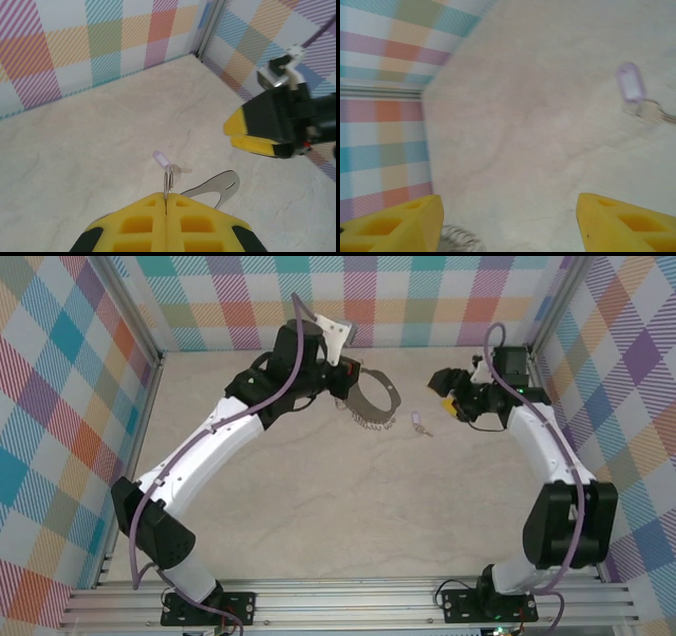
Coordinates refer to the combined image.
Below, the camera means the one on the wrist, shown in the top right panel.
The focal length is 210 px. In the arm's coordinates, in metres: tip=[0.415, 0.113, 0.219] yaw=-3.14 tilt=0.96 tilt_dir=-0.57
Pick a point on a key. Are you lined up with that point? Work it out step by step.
Key: at (630, 83)
Going straight down, the gripper lands at: (652, 157)
Error right in the image ~ -0.021 m
Error up in the image ~ 0.084 m
Image right, in the arm's axes = (cos(yaw), sin(yaw)) = (cos(-3.14), sin(-3.14)) = (-1.000, -0.002)
Image up, in the arm's axes = (-sin(yaw), cos(yaw)) = (0.002, -1.000)
Move = error right * image right + error up * image up = -0.021 * (-1.000, -0.002) + 0.084 * (0.002, -1.000) = (0.021, -0.084) m
New position = tip + move = (0.415, 0.113) + (0.021, -0.084) = (0.436, 0.029) m
Length of the move = sqrt(0.021**2 + (-0.084)**2) = 0.087 m
Lined up (within 0.02 m)? 0.087 >= 0.02, so no
